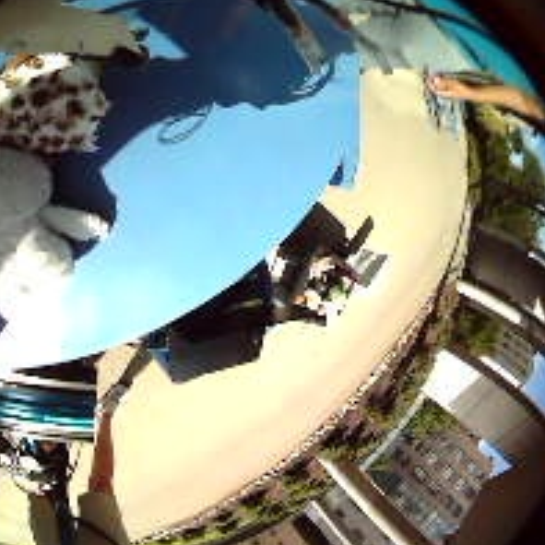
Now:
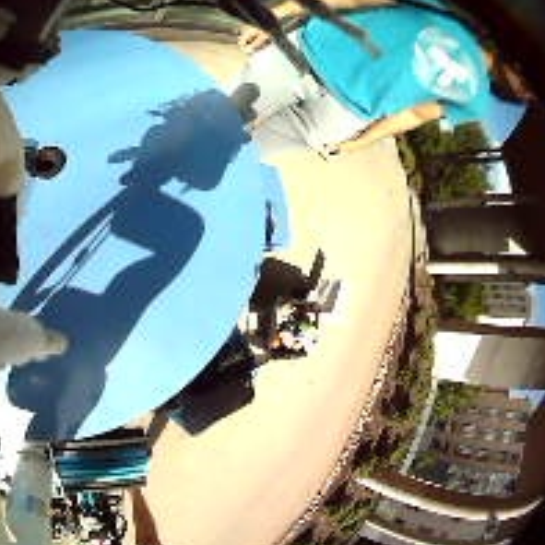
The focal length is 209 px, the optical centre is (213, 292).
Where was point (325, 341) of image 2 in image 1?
[346, 316]
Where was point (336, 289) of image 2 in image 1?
[378, 263]
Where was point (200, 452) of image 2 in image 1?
[183, 394]
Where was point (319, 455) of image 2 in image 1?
[298, 424]
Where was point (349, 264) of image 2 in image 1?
[391, 247]
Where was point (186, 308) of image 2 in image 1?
[203, 179]
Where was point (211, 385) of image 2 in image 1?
[212, 330]
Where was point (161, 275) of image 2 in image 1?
[170, 103]
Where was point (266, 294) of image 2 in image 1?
[302, 243]
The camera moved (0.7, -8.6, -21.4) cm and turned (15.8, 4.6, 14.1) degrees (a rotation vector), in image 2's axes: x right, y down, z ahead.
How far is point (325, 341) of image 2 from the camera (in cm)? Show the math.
Same point in image 1: (346, 316)
Lens distortion: too large to triangulate
Estimated depth ~ 215.0 cm
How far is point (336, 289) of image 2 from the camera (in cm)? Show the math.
Same point in image 1: (378, 263)
Lens distortion: too large to triangulate
Estimated depth ~ 156.2 cm
